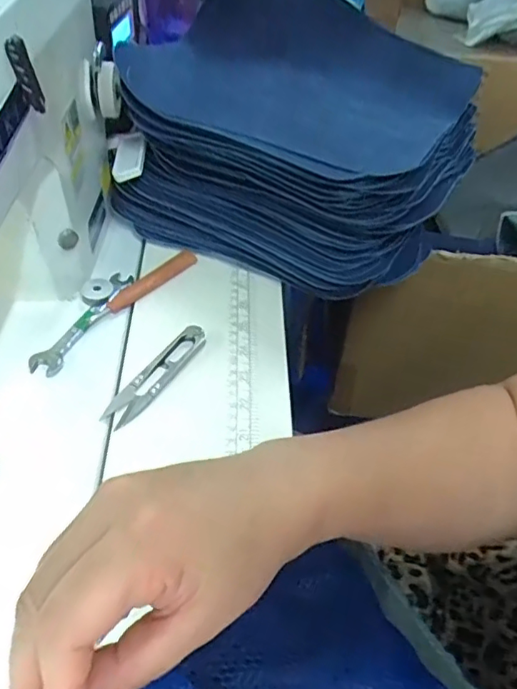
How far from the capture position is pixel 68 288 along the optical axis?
1.537 ft

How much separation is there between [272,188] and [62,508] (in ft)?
0.960

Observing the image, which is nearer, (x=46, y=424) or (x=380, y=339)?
(x=46, y=424)

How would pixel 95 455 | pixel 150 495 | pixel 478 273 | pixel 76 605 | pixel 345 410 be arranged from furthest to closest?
pixel 345 410 > pixel 478 273 > pixel 95 455 > pixel 150 495 > pixel 76 605

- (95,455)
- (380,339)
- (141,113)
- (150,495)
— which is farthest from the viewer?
(380,339)

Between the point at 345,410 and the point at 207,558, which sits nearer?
the point at 207,558

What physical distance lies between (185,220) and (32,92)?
21.6cm

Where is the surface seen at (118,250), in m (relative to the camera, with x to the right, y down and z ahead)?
(-0.129, -0.086, 0.526)

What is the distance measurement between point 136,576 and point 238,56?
54.2 cm

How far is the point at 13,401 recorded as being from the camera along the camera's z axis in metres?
0.393

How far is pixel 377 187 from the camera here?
42.0cm

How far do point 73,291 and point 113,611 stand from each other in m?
0.344

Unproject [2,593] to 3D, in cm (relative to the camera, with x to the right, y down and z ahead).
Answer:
(-13.6, 13.3, 30.6)

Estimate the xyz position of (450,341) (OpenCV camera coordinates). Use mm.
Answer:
(208, -3, 618)

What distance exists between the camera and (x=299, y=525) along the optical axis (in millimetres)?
232

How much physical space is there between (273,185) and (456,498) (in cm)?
28.4

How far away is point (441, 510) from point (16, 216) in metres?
0.328

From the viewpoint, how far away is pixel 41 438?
377mm

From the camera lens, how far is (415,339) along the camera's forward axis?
24.64 inches

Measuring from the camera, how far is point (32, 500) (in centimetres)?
34.5

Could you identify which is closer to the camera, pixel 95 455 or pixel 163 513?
pixel 163 513

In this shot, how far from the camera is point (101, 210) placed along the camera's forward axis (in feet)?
1.733

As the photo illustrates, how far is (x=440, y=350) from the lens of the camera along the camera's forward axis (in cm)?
63.0
